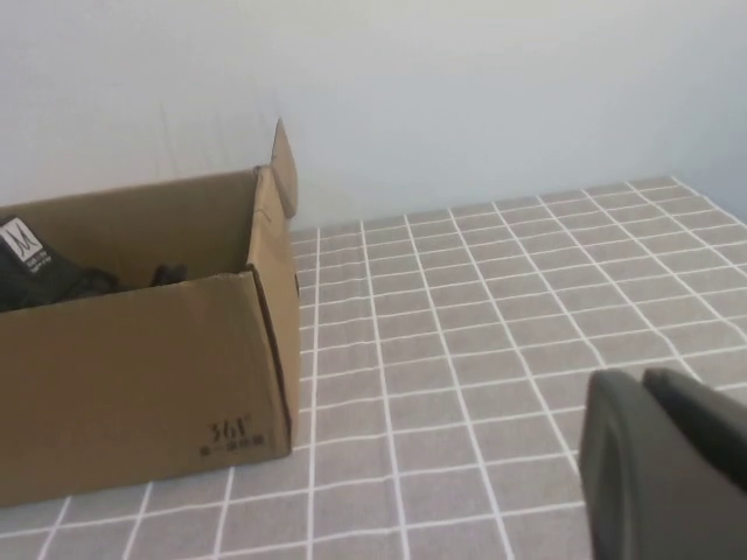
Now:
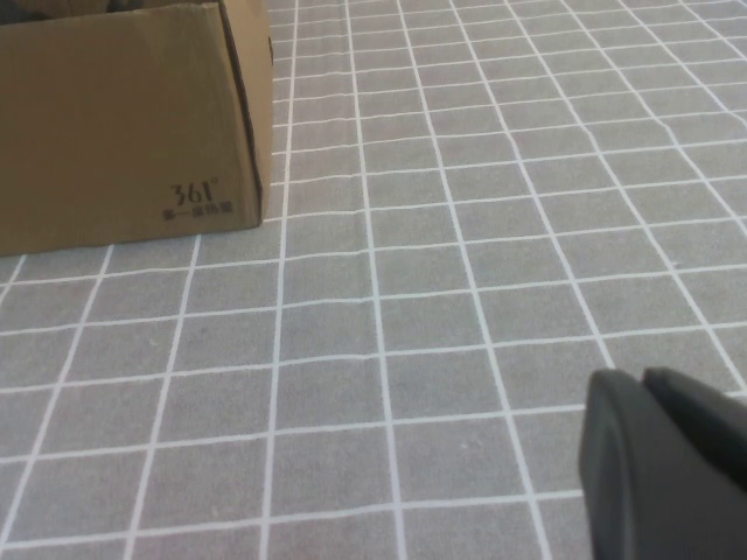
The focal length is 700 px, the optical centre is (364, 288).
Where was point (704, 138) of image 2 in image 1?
[702, 347]
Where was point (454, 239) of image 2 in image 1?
[475, 461]
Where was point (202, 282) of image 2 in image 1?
[235, 518]
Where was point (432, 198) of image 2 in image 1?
[451, 419]
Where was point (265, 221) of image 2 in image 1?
[295, 449]
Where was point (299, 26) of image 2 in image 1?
[321, 255]
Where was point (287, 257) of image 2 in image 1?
[316, 486]
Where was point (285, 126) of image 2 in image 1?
[311, 352]
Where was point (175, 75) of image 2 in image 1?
[214, 330]
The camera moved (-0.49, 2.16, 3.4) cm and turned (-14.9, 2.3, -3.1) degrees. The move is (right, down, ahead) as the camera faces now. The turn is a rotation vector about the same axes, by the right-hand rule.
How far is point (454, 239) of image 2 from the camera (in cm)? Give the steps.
Same point in image 1: (475, 461)
Lens distortion: small
Corrected for the turn = (475, 461) rotated by (14.9, -2.3, 3.1) degrees = (439, 280)
Parallax in y = 280 - 239 = 41 px
Pixels from centre = 280 - 288 = -8 px
Depth = (focal length · move down - pixels from centre · move ahead) / parallax = (700 · 2.16 - (-8) · 3.4) / 41 = (1512 - (-27.2)) / 41 = 1539.2 / 41 = 37.5 cm
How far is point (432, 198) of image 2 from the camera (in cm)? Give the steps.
Same point in image 1: (451, 419)
Lens distortion: small
Corrected for the turn = (451, 419) rotated by (14.9, -2.3, 3.1) degrees = (419, 239)
Parallax in y = 239 - 198 = 41 px
Pixels from centre = 239 - 288 = -49 px
Depth = (focal length · move down - pixels from centre · move ahead) / parallax = (700 · 2.16 - (-49) · 3.4) / 41 = (1512 - (-166.6)) / 41 = 1678.6 / 41 = 40.9 cm
